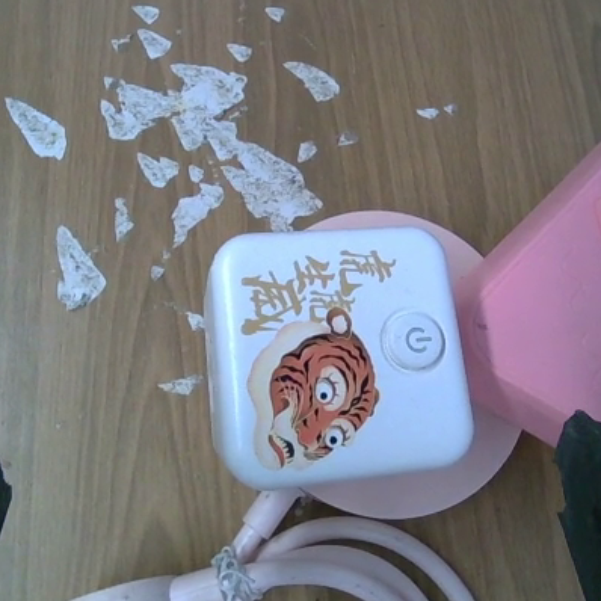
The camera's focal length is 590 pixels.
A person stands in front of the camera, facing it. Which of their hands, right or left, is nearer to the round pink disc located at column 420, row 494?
left
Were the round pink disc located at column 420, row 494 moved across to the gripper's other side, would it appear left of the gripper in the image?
yes
